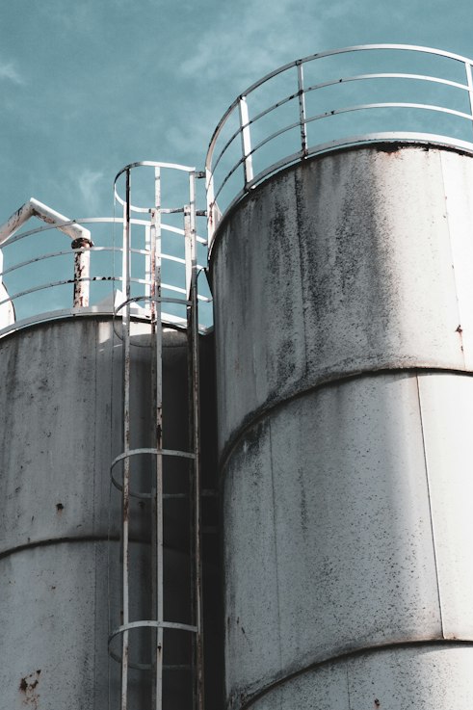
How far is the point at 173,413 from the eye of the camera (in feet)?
51.6

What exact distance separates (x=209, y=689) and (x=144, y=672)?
0.55m

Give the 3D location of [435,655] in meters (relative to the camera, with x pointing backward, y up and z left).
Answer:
(-11.82, -1.91, -1.27)

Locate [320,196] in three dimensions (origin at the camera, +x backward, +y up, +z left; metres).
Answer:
(-14.02, 1.20, -0.63)

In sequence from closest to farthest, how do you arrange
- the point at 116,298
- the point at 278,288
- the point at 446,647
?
the point at 446,647 < the point at 278,288 < the point at 116,298

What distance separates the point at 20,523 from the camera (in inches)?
599

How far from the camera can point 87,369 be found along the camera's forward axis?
15.9 metres

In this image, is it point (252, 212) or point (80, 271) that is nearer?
point (252, 212)

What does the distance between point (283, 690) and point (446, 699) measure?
125 cm

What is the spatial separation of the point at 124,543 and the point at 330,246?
9.46 ft

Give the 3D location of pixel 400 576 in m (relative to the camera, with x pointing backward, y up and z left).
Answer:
(-12.14, -1.45, -1.07)

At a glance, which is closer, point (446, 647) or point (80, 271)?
point (446, 647)

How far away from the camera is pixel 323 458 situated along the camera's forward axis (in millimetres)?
12923

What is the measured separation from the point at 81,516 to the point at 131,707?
1.75 m

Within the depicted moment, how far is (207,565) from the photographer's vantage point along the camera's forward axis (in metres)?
14.9

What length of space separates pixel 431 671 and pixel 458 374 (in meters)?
2.27

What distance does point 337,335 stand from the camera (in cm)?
1333

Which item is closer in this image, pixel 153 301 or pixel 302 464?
pixel 302 464

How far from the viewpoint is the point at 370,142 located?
46.2ft

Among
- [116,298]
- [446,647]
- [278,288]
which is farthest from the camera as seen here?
[116,298]

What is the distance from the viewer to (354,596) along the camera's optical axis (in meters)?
12.2

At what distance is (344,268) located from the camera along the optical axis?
535 inches

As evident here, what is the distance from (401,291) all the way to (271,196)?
161 centimetres
